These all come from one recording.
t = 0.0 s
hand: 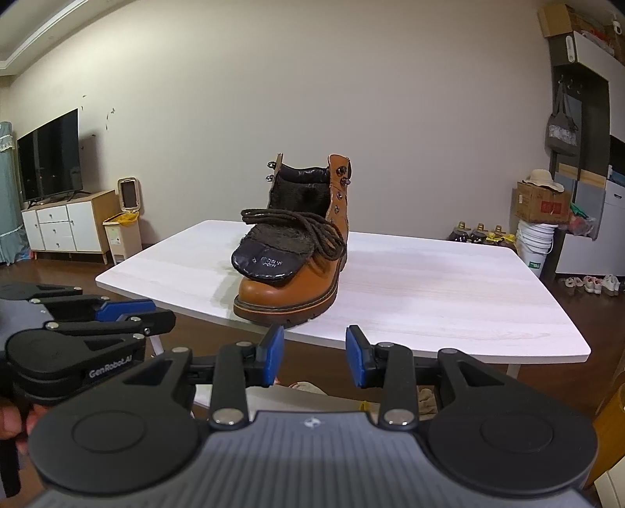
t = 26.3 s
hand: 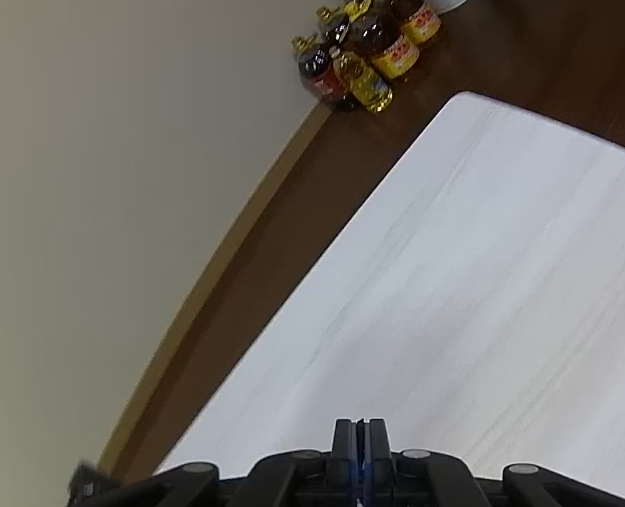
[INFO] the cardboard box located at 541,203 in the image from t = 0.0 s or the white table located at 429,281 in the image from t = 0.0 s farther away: cardboard box
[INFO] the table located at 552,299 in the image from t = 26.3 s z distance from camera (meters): 0.29
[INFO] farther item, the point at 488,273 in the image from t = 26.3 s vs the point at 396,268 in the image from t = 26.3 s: point at 396,268 in the image from t = 26.3 s
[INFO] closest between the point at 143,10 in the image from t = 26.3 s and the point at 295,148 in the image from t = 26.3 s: point at 143,10 in the image from t = 26.3 s
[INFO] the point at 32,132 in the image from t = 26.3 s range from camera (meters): 1.35
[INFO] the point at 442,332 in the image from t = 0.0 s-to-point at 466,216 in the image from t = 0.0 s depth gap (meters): 1.41
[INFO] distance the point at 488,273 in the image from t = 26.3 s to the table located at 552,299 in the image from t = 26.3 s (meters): 0.06
